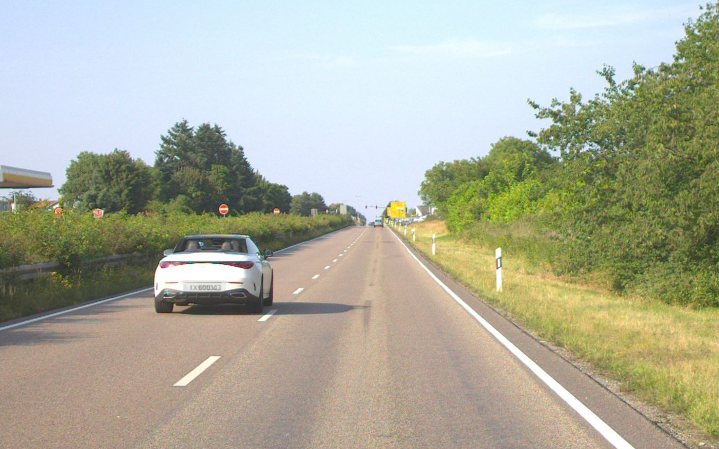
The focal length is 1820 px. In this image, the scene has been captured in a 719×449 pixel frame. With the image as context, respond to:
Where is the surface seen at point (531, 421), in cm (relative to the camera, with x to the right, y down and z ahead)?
(136, 154, 1432)

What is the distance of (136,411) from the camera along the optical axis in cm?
1496

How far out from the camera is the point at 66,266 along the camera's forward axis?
37348mm

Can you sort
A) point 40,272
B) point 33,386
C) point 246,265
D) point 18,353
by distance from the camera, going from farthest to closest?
point 40,272 → point 246,265 → point 18,353 → point 33,386

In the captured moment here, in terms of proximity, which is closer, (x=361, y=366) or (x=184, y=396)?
(x=184, y=396)

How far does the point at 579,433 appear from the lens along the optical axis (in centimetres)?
1344

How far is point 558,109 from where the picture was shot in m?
48.8

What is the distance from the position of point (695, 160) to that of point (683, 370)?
2707 centimetres

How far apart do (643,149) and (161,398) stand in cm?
3014

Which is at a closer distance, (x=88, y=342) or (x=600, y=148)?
(x=88, y=342)

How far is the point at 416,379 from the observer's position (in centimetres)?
1808

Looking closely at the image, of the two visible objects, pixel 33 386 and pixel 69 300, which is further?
pixel 69 300

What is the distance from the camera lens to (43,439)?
42.7 feet

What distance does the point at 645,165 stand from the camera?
1770 inches

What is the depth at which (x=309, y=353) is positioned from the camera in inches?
865

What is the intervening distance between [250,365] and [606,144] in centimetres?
3014

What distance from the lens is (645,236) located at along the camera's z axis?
47.1 metres

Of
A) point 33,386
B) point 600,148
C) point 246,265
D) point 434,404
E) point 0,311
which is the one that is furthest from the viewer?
point 600,148

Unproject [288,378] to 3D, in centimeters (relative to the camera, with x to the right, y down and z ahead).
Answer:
(-72, 155, 1843)

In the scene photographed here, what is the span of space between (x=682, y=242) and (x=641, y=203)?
2184 millimetres

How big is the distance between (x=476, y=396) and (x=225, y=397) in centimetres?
227

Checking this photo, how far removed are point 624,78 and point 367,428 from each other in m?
35.3

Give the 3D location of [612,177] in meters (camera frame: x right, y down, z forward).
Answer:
(6.58, -1.21, 47.26)
